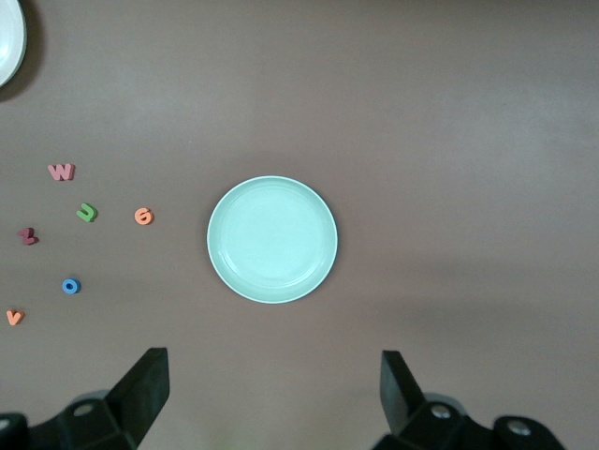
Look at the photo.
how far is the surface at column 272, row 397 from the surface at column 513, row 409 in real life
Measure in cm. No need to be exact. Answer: 42 cm.
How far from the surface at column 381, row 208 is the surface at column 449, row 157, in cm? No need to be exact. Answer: 13 cm.
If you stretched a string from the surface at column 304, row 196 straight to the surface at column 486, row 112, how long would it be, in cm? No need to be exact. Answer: 30 cm.
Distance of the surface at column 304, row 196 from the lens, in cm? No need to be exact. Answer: 55 cm.
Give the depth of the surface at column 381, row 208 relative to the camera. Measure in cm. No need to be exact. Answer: 57 cm.
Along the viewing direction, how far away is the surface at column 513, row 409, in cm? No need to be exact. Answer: 62 cm.
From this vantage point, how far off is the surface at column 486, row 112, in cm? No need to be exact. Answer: 54 cm.
